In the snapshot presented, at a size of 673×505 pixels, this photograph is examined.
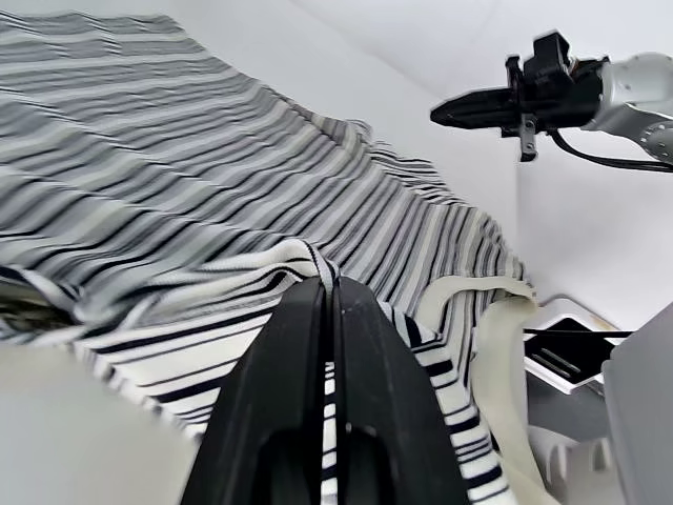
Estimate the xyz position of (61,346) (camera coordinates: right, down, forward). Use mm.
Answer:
(-101, 27, 115)

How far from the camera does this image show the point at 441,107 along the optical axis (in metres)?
0.336

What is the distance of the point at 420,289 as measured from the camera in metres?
0.227

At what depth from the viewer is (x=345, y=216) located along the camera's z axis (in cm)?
25.2

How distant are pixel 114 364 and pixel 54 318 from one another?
0.093ft

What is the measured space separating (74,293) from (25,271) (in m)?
0.018

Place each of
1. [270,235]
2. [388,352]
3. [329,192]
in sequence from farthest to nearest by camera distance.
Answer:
[329,192]
[270,235]
[388,352]

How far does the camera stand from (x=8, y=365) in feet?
0.353

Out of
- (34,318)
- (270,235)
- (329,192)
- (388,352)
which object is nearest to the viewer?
(388,352)

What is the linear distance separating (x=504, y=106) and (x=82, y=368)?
373 millimetres

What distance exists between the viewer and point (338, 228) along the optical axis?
0.237 m

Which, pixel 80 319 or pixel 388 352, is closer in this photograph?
pixel 388 352

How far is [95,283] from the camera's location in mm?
127

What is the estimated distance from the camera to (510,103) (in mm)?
307

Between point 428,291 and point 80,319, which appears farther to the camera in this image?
point 428,291

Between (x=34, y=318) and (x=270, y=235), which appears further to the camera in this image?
(x=270, y=235)

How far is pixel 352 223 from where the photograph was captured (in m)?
0.250

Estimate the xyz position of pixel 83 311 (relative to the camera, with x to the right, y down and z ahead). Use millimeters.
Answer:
(-97, 15, 120)

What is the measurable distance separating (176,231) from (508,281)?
9.59 inches

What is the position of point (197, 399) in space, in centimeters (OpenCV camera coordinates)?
(-5.4, 4.8, 12.0)

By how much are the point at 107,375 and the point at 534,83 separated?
381 millimetres

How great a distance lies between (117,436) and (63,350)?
0.037 metres

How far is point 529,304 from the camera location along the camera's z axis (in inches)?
9.86
